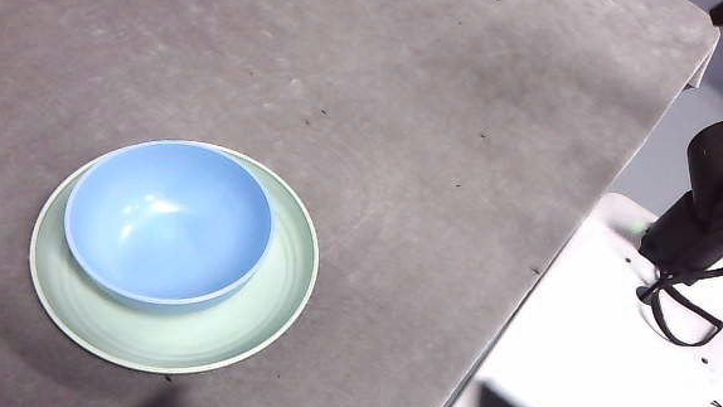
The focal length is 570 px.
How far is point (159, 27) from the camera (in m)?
0.572
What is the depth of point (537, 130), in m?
0.610
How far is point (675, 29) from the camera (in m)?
0.793
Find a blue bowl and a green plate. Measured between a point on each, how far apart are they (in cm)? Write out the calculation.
Blue bowl: pixel (170, 221), depth ≈ 43.8 cm
Green plate: pixel (214, 337), depth ≈ 40.6 cm
Offset in the image plane ≈ 9.3 cm
Depth offset = 43.8 - 40.6 = 3.2 cm
Straight-line distance = √(offset in the image plane² + depth offset²) = √(9.3² + 3.2²) = 9.8 cm
